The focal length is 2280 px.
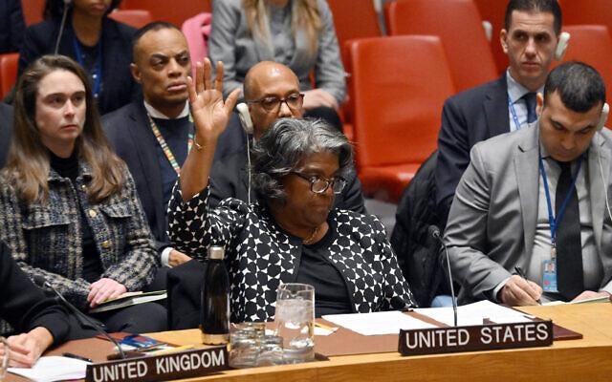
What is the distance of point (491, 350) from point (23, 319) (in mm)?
1134

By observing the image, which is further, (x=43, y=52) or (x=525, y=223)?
(x=43, y=52)

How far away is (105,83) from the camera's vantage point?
346 inches

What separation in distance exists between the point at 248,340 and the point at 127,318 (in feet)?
6.43

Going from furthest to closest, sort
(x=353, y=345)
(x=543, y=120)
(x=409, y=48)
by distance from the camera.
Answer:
(x=409, y=48), (x=543, y=120), (x=353, y=345)

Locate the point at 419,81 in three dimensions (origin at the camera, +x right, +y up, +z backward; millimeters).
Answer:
(493, 477, -9930)

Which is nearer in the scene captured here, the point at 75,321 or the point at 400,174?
the point at 75,321

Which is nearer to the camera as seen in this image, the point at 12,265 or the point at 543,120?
the point at 12,265

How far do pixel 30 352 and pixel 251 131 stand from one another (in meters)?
2.80

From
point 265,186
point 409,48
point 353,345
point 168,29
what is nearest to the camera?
point 353,345

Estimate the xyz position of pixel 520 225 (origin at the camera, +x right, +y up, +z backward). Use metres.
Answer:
(0.64, -0.10, -6.77)

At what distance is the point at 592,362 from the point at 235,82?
14.8ft

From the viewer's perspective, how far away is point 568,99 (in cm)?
653

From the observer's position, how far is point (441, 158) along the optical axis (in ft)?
26.5

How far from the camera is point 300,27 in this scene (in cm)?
946

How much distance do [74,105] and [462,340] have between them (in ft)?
8.06

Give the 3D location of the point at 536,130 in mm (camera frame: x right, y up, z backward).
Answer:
(695, 183, -6863)

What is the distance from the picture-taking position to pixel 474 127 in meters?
8.16

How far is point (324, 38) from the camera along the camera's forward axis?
9.69 meters

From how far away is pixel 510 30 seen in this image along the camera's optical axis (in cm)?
844

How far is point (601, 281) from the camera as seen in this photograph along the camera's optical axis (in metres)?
6.77

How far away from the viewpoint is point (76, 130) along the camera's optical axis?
6816 mm

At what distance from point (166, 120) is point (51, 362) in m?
3.59
